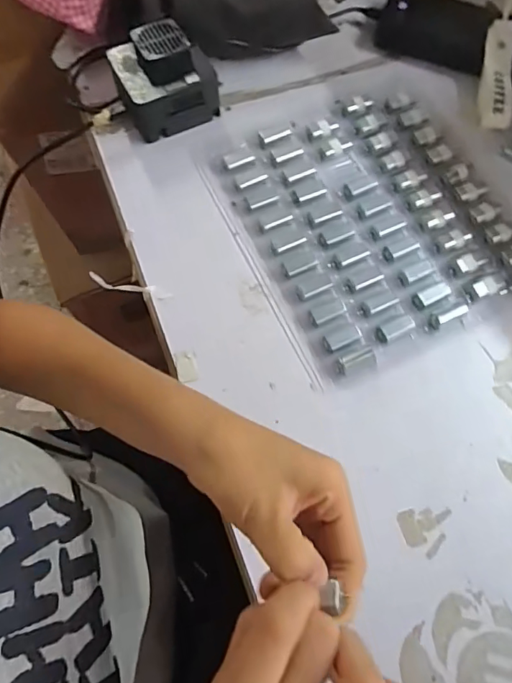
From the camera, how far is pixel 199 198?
423 millimetres

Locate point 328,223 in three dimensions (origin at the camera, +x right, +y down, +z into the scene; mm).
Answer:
(62, -100, 408)

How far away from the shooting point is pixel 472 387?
364 mm

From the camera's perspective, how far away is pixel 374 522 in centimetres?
33.0

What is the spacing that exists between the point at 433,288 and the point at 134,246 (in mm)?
251

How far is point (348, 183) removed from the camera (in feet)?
1.386

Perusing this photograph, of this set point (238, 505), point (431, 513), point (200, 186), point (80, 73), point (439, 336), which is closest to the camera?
point (238, 505)

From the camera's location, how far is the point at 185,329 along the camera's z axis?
0.379 m

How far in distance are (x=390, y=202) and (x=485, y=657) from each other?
13.52 inches

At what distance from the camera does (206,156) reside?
433 millimetres

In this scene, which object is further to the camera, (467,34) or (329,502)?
(467,34)

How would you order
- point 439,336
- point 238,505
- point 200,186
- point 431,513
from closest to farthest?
1. point 238,505
2. point 431,513
3. point 439,336
4. point 200,186

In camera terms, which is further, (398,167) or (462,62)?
(462,62)

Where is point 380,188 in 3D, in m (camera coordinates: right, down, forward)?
(0.110, -0.135, 0.422)

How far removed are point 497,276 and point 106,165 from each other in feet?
1.154

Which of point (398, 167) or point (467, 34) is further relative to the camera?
point (467, 34)

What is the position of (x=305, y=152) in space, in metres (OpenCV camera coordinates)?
(0.045, -0.171, 0.436)

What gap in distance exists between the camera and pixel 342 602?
21.2 cm

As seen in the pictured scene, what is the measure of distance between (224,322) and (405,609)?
0.781 ft

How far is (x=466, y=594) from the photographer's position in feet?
1.028

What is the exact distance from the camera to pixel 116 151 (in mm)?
443

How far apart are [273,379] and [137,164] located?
0.234 m

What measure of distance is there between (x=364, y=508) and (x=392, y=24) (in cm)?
46.8
